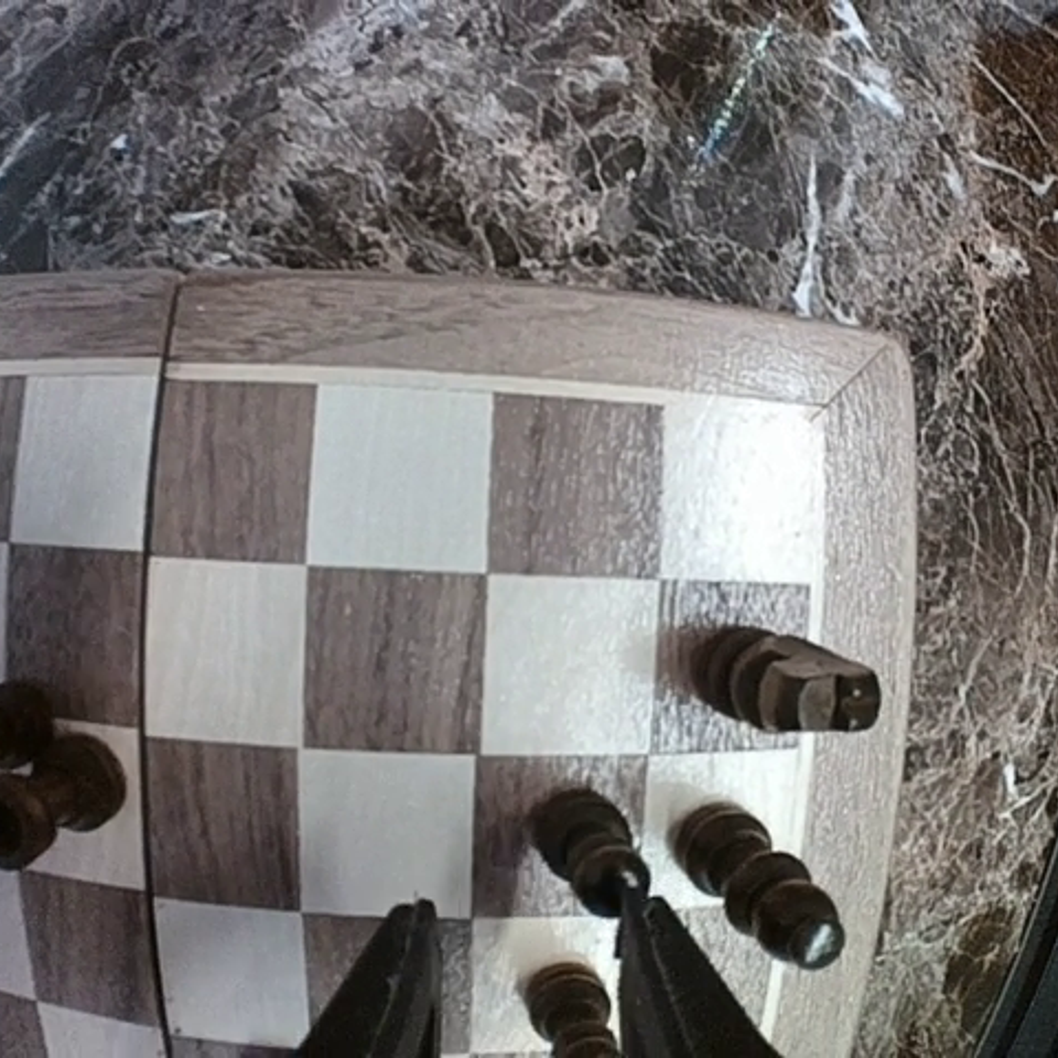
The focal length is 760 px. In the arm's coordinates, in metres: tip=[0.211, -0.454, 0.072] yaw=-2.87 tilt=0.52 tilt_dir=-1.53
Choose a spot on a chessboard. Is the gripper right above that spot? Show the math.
Chessboard: pixel (371, 560)
Spot straight below the gripper: (507, 860)
Gap right in the image ≈ -0.022 m
Gap up in the image ≈ 0.053 m
Image right, in the arm's axes = (cos(yaw), sin(yaw)) = (cos(-2.87), sin(-2.87)) = (-0.963, -0.268)
Image up, in the arm's axes = (-sin(yaw), cos(yaw)) = (0.268, -0.963)
Move = gap right × image right + gap up × image up = -0.022 × (-0.963, -0.268) + 0.053 × (0.268, -0.963) = (0.035, -0.045) m
New position = tip + move = (0.211, -0.454) + (0.035, -0.045) = (0.246, -0.499) m
Distance to move = √(0.035² + (-0.045)²) = 0.057 m
Lined up (within 0.02 m)? 0.057 ≥ 0.02, so no
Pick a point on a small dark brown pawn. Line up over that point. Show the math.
Small dark brown pawn: pixel (5, 728)
Spot straight below the gripper: (507, 860)
Gap right in the image ≈ -0.084 m
Gap up in the image ≈ 0.024 m
Image right, in the arm's axes = (cos(yaw), sin(yaw)) = (cos(-2.87), sin(-2.87)) = (-0.963, -0.268)
Image up, in the arm's axes = (-sin(yaw), cos(yaw)) = (0.268, -0.963)
Move = gap right × image right + gap up × image up = -0.084 × (-0.963, -0.268) + 0.024 × (0.268, -0.963) = (0.087, -0.001) m
New position = tip + move = (0.211, -0.454) + (0.087, -0.001) = (0.298, -0.455) m
Distance to move = √(0.087² + (-0.001)²) = 0.087 m
Lined up to begin with (within 0.02 m)? 0.087 ≥ 0.02, so no
